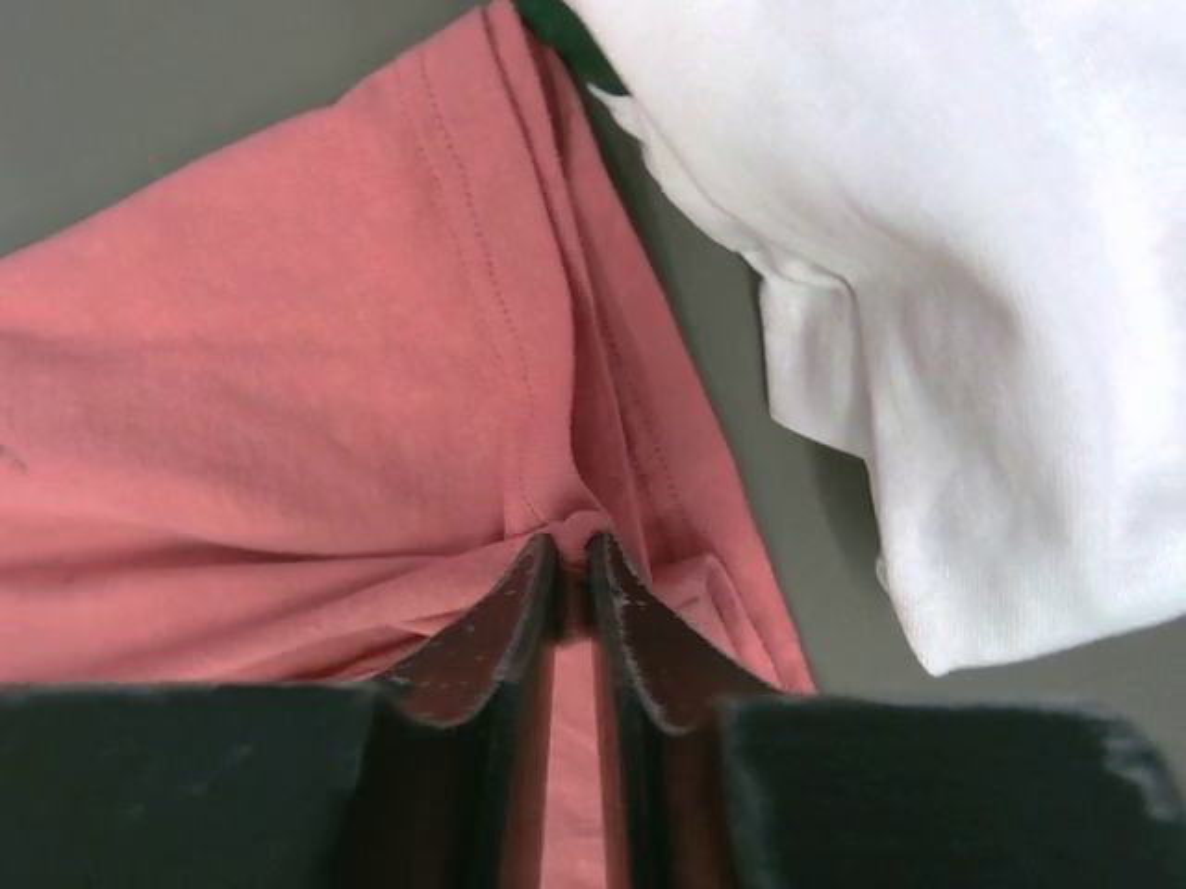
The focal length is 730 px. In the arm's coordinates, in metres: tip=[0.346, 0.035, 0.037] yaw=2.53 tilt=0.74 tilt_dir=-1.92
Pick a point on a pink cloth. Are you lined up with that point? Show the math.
Pink cloth: pixel (367, 350)
Where the gripper would land if lowered vertically: (581, 540)
Error right in the image ~ -0.053 m
Error up in the image ~ 0.039 m
Image right, in the arm's axes = (cos(yaw), sin(yaw)) = (cos(2.53), sin(2.53)) = (-0.819, 0.574)
Image up, in the arm's axes = (-sin(yaw), cos(yaw)) = (-0.574, -0.819)
Move = error right * image right + error up * image up = -0.053 * (-0.819, 0.574) + 0.039 * (-0.574, -0.819) = (0.021, -0.062) m
New position = tip + move = (0.346, 0.035) + (0.021, -0.062) = (0.367, -0.027) m
Length of the move = sqrt(0.021**2 + (-0.062)**2) = 0.065 m
Lined up (within 0.02 m)? 0.065 >= 0.02, so no
